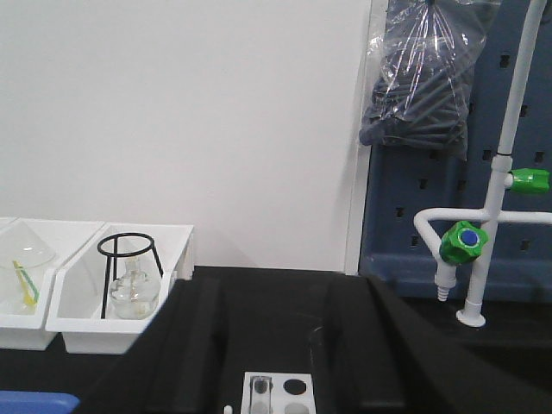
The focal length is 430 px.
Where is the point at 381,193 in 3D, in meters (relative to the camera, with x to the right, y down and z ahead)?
(0.192, -0.003, 0.771)

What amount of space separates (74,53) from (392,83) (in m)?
0.53

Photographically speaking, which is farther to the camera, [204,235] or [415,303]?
[204,235]

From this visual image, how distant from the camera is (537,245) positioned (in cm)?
79.5

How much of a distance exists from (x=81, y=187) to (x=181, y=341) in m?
0.80

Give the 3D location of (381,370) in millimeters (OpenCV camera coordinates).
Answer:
(20, 33, 80)

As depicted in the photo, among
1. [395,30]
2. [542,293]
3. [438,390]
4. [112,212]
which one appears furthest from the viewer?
[112,212]

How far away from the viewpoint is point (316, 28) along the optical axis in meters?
0.72

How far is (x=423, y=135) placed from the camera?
0.68 metres

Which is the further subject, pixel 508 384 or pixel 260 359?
pixel 260 359

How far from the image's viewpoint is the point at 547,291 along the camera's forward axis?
2.398 ft

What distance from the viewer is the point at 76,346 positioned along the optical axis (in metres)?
0.59

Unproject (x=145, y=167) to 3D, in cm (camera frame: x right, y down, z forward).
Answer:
(-24.1, -5.1, 79.6)

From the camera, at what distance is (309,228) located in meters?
0.83

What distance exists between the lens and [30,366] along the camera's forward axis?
0.57 meters

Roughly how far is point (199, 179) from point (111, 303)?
0.880 ft

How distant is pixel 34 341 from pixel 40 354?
20 millimetres

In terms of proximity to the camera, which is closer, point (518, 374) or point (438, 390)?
point (438, 390)

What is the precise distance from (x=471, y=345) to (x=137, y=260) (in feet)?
1.72

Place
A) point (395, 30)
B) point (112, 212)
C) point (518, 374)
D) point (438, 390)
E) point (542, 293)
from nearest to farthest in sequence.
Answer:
point (438, 390) → point (518, 374) → point (395, 30) → point (542, 293) → point (112, 212)

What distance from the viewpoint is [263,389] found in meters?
0.42

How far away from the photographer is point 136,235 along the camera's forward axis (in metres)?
0.68

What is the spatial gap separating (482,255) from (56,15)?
31.09 inches
